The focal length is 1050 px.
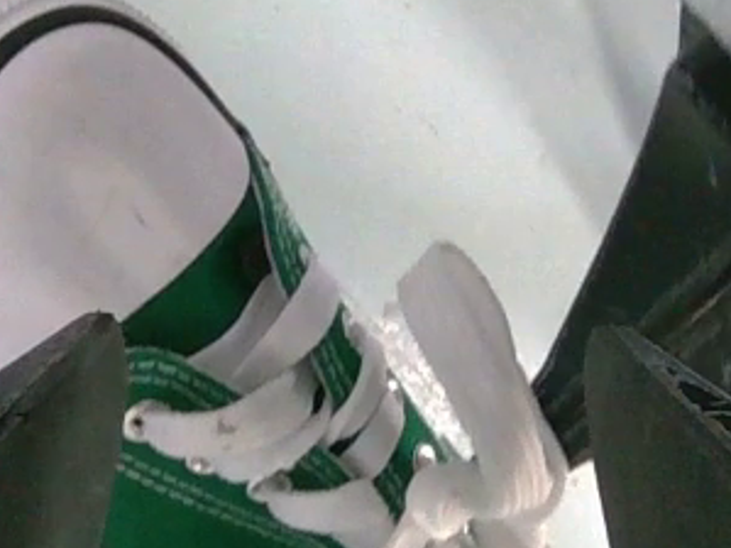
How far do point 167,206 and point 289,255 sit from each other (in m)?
0.029

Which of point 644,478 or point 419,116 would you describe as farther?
point 419,116

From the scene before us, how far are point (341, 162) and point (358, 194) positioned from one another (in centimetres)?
1.2

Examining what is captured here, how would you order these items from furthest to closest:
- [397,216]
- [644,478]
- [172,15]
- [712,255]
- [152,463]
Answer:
1. [397,216]
2. [172,15]
3. [152,463]
4. [712,255]
5. [644,478]

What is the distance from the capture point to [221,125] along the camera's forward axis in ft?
0.695

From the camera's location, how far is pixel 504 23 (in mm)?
376

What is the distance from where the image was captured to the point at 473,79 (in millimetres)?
360

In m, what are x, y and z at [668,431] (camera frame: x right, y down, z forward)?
(0.032, 0.016, 0.111)

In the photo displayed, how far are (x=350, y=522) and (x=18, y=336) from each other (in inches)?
3.02

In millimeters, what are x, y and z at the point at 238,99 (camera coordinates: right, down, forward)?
(-33, -45, 269)

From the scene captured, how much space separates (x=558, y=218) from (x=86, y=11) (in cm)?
25.6

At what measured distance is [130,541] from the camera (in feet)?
0.682

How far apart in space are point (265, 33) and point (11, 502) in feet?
0.638

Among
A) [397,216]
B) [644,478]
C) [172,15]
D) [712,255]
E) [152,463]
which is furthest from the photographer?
[397,216]

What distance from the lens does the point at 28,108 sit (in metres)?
0.176

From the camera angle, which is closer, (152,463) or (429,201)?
(152,463)

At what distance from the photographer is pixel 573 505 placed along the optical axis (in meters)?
0.421

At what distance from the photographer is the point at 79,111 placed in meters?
0.182

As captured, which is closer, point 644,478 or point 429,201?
point 644,478

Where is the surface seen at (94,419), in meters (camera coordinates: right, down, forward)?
(-0.034, 0.018, 0.134)

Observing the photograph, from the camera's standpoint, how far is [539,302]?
1.305ft

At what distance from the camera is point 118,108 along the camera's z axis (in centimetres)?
18.7

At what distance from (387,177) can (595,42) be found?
0.158 meters
